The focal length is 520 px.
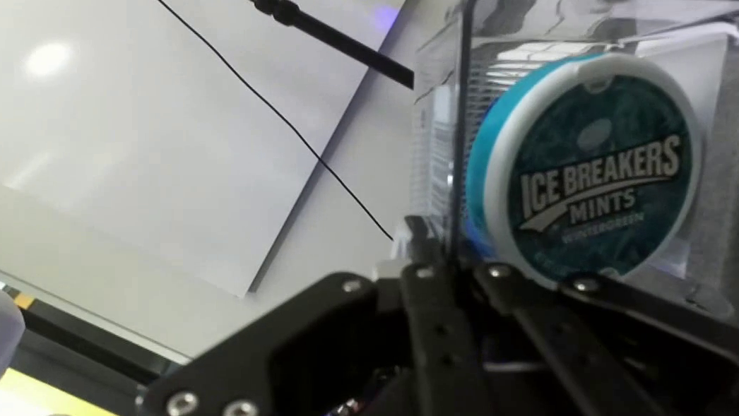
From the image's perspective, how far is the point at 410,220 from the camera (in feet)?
0.545

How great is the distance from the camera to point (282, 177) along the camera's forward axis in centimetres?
111.2

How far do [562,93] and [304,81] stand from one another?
91.7 centimetres

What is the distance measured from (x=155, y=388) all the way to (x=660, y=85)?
0.501 ft

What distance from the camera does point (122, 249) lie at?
119.6 cm

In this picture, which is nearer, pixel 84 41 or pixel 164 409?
pixel 164 409

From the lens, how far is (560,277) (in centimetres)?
15.9

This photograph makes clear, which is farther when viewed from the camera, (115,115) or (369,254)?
(369,254)

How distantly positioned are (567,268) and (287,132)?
3.127ft

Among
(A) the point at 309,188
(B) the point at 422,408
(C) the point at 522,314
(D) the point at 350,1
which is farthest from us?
(A) the point at 309,188

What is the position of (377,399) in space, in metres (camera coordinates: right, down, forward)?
(0.001, 0.033, 0.089)

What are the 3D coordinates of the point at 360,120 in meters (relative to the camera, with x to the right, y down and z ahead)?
(-0.019, -0.178, 1.049)

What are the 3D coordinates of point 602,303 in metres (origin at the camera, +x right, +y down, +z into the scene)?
(0.051, 0.021, 0.117)

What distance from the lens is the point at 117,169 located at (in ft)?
3.633

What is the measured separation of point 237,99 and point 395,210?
40.9cm

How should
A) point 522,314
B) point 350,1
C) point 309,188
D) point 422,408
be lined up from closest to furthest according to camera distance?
point 422,408
point 522,314
point 350,1
point 309,188

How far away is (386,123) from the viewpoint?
3.444 feet

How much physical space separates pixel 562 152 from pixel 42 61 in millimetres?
1143

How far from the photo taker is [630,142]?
0.157m

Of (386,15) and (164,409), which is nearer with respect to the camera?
(164,409)

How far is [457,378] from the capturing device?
0.274ft

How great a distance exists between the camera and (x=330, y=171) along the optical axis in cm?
109.5
